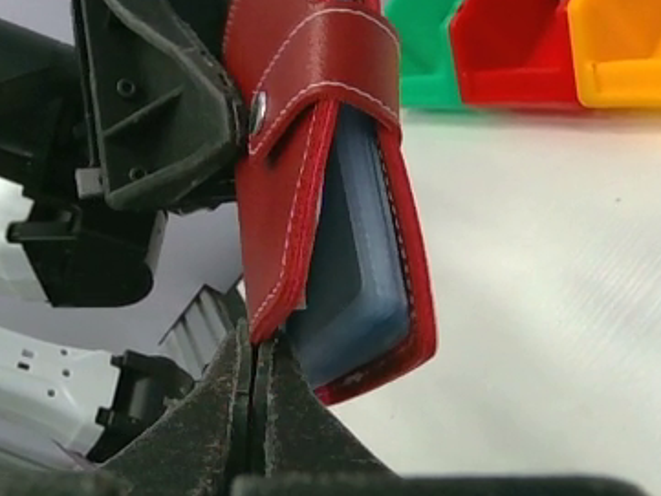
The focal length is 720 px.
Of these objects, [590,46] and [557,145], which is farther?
[557,145]

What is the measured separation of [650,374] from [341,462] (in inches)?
14.00

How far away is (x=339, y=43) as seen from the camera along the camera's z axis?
5.26 inches

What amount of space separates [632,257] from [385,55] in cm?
34.6

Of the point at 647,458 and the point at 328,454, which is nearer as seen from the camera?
the point at 328,454

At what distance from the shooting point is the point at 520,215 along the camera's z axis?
1.722ft

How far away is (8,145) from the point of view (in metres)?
0.318

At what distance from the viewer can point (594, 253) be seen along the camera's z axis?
461 mm

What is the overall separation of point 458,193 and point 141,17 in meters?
0.417

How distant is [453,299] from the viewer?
532 mm

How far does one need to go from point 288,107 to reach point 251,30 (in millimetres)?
42

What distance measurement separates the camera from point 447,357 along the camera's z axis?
50.6 cm

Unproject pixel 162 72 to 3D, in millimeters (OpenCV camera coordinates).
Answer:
(-51, -53, 214)

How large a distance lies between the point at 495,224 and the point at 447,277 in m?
0.053

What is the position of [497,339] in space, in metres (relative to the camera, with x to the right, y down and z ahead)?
(0.110, 0.061, 0.483)

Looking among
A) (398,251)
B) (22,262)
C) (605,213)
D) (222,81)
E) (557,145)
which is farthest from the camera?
(557,145)

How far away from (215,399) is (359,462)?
0.097 ft

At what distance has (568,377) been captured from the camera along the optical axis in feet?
1.400

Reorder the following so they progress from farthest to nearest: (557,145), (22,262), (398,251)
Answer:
1. (557,145)
2. (22,262)
3. (398,251)

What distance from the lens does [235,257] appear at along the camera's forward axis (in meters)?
0.845

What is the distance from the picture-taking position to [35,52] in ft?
1.006

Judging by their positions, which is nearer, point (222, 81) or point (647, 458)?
point (222, 81)

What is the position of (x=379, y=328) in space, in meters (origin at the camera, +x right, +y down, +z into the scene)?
(0.008, 0.013, 0.121)
